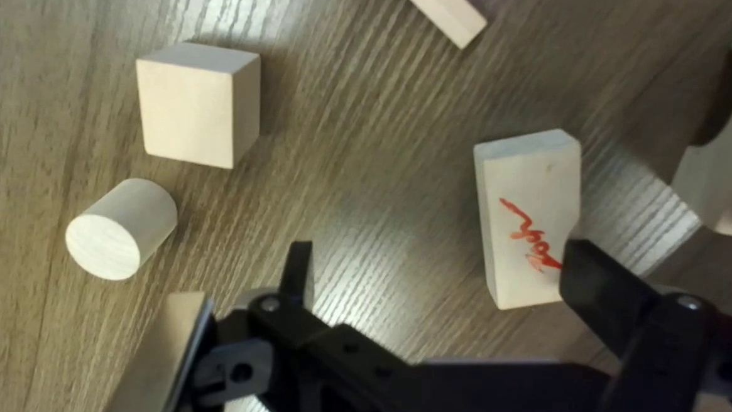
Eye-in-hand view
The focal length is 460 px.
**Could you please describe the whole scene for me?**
Several pale wooden blocks, including a cube, a cylinder and a rectangular block, are spread out on a brown wood-grain surface. Parts of a black gripper are visible along the bottom of the view, and some of the blocks are cut off by the edges of the photo.

**I want to know how far the pale cube at (192, 106) is from the camera. Reply in plain English.**
The pale cube at (192, 106) sits about 136 millimeters away.

**Could you estimate how far the point at (364, 184) is from the camera? Reply in plain English.**
That's 173 millimeters.

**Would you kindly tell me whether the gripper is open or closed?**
It is open.

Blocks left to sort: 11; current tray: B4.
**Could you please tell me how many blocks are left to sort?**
There are 11 blocks left to sort.

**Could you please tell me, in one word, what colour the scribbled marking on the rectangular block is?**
Red

